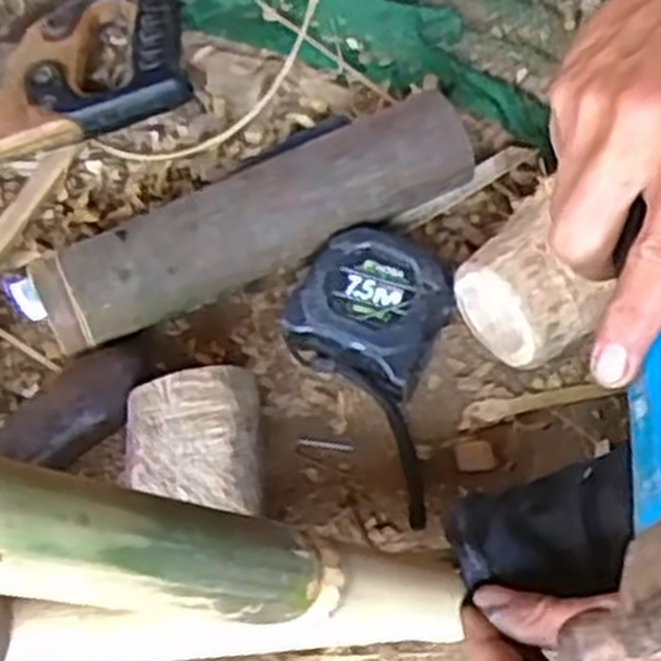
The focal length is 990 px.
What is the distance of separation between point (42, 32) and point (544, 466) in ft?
1.419

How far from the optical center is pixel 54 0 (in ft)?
2.365

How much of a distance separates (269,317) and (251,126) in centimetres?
13.6

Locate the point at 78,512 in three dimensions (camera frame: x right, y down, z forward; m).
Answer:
(-0.064, 0.046, 0.245)

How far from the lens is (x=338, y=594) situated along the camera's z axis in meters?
0.339

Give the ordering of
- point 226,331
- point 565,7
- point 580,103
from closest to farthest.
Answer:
point 580,103
point 226,331
point 565,7

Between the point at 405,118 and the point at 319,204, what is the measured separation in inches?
2.93

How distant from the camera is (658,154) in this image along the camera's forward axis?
0.339 metres

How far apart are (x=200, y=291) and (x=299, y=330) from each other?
6.2cm

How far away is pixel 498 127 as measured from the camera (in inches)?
25.78

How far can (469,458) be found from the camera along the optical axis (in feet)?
1.786

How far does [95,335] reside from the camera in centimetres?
55.0

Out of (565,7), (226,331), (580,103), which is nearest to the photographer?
(580,103)

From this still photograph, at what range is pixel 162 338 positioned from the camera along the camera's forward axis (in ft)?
1.892

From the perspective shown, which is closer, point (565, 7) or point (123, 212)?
point (123, 212)

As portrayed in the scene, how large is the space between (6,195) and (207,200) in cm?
15.1

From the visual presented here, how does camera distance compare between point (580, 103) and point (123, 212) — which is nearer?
point (580, 103)

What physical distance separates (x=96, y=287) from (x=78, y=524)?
0.310 m

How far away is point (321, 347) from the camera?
565 mm

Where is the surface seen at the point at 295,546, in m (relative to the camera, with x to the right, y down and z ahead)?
(-0.012, 0.072, 0.324)

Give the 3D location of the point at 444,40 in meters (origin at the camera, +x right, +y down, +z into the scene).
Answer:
(0.075, -0.191, 0.678)

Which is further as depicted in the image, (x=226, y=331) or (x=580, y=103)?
(x=226, y=331)

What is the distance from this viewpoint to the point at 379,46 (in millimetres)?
679
